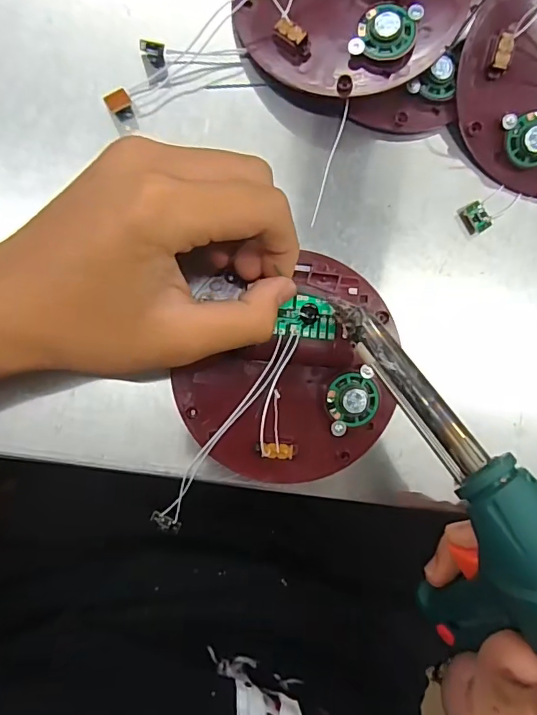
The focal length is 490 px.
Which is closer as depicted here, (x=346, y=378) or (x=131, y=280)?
(x=131, y=280)

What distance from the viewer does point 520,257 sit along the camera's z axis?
27.7cm

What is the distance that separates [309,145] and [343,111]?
2.6 cm

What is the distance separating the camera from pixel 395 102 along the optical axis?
0.843 ft

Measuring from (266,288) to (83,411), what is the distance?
0.391ft

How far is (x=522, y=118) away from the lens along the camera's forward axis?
0.26m

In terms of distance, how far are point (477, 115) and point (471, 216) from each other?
0.06m

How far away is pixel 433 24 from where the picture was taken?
0.24 metres

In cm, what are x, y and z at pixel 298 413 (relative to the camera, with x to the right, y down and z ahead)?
(1.6, 3.0, 26.3)

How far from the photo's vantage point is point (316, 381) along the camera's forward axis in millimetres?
264

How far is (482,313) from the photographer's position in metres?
0.28

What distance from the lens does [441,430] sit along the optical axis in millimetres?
198

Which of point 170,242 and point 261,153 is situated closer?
point 170,242

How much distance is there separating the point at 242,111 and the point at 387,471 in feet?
0.83

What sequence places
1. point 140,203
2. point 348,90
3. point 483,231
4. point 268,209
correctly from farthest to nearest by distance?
point 483,231 → point 348,90 → point 268,209 → point 140,203

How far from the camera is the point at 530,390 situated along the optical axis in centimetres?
28.0

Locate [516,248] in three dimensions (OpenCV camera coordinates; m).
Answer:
(0.144, -0.063, 0.277)

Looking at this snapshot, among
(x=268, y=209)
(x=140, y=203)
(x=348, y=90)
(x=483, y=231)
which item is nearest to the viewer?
(x=140, y=203)

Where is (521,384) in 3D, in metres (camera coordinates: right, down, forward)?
(0.147, 0.016, 0.280)

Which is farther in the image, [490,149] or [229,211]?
[490,149]

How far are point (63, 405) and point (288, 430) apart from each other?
0.12 meters

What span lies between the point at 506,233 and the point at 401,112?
9.2cm

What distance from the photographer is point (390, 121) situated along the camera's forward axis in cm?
26.3
